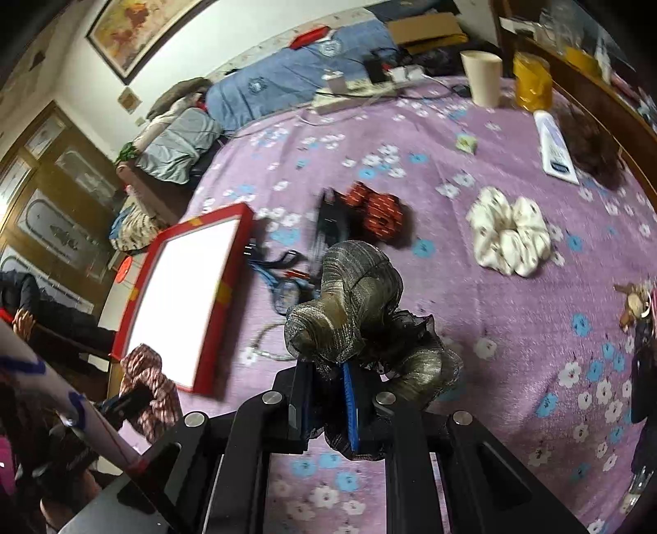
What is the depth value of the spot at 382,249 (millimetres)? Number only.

265

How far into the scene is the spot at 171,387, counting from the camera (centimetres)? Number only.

15.9

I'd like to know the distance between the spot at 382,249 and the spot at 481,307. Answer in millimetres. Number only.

120

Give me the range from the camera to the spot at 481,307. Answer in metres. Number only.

0.196

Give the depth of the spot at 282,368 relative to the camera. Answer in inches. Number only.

9.6

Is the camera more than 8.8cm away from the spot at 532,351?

Yes

